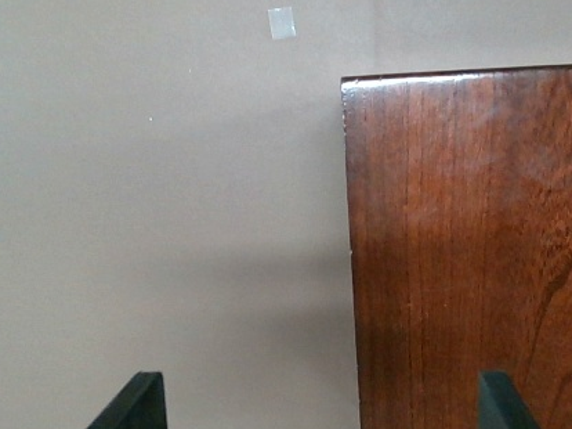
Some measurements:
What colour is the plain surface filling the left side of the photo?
Greyish beige
How far away does the spot seen at column 545, row 283 sit from the point where this was shot? Give it in cm.
34.1
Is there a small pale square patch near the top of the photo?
Yes, there is a small pale patch, like a bit of tape, near the top.
Give me the depth of the surface at column 18, row 112. Give it in cm.
58.2
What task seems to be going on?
No clear task can be made out, as the gripper is open with nothing between its fingers.
